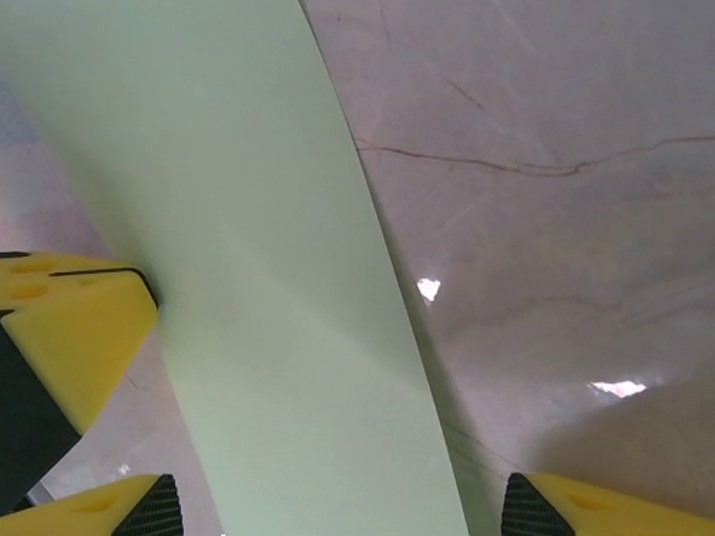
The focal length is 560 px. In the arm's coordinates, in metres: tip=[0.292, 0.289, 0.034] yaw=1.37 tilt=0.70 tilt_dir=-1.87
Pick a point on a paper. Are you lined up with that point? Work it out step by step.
Paper: at (165, 67)
Going straight down, the gripper lands at: (416, 436)
Offset right in the picture ≈ -0.067 m
Offset up in the picture ≈ 0.067 m
Picture right, in the arm's axes = (cos(yaw), sin(yaw)) = (cos(1.37), sin(1.37)) = (0.199, 0.980)
Picture up, in the arm's axes = (-sin(yaw), cos(yaw)) = (-0.980, 0.199)
Move = offset right * picture right + offset up * picture up = -0.067 * (0.199, 0.980) + 0.067 * (-0.980, 0.199) = (-0.079, -0.052) m
Target = tip + move = (0.292, 0.289) + (-0.079, -0.052) = (0.213, 0.237) m
Distance to move = sqrt((-0.079)^2 + (-0.052)^2) = 0.095 m
Lined up (within 0.02 m)? 0.095 >= 0.02, so no
